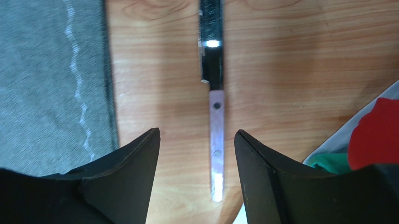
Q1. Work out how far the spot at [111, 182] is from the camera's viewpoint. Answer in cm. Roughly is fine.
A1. Approximately 7cm.

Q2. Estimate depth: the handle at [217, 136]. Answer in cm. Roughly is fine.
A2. 18cm, roughly.

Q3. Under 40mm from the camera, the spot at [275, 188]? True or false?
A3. false

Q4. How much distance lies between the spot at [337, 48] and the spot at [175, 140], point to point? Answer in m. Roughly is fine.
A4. Approximately 0.15m.

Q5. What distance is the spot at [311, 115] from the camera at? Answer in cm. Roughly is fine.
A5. Its depth is about 18cm.

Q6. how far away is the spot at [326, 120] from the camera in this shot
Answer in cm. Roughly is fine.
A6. Its depth is about 18cm.

